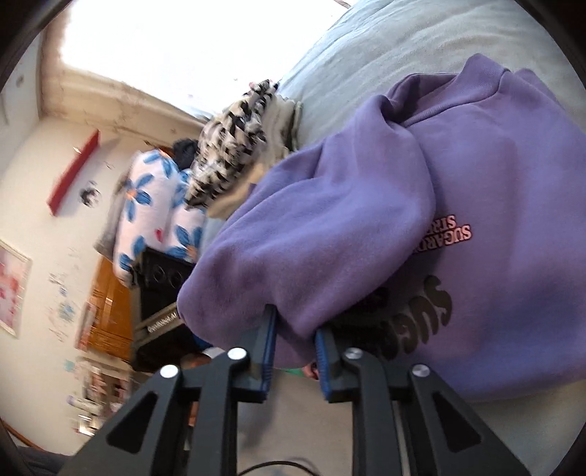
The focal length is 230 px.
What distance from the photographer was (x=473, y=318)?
90 mm

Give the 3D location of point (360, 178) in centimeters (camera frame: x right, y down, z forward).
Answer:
(5.0, -5.5, 15.7)

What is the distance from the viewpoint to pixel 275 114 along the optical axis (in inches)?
16.84

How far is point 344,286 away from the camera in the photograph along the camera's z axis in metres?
0.100

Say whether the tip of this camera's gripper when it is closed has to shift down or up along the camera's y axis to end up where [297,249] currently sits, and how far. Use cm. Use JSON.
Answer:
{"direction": "up", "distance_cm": 3.7}

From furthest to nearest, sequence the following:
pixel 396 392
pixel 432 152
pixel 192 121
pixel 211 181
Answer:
pixel 192 121, pixel 211 181, pixel 432 152, pixel 396 392

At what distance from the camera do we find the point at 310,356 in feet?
0.363

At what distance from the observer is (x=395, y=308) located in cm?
13.0

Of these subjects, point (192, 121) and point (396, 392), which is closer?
point (396, 392)

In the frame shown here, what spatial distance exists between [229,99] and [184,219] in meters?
0.868

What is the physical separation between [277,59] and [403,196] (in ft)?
4.253

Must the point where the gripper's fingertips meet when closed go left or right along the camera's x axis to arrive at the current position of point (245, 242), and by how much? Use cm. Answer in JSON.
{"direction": "left", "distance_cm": 2.9}

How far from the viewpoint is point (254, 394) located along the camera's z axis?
0.215ft

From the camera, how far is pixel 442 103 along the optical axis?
0.460 feet

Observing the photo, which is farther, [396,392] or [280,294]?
[280,294]

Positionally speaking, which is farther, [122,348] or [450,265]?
[122,348]

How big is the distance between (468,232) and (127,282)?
38.38 inches

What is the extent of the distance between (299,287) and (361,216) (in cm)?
4.9

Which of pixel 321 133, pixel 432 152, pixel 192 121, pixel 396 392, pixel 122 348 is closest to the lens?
pixel 396 392

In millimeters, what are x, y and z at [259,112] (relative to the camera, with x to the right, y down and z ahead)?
(-69, -277, 382)

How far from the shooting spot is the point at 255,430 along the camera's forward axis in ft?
0.722

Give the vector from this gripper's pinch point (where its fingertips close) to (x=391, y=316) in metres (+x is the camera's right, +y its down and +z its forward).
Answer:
(0.062, 0.005, 0.002)

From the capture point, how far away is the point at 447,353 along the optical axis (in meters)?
0.098

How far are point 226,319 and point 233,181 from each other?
38.4cm

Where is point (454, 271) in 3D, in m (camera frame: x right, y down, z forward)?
(0.091, 0.011, 0.103)

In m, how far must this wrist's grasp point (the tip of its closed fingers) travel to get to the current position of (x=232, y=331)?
0.039

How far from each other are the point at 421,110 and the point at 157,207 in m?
0.934
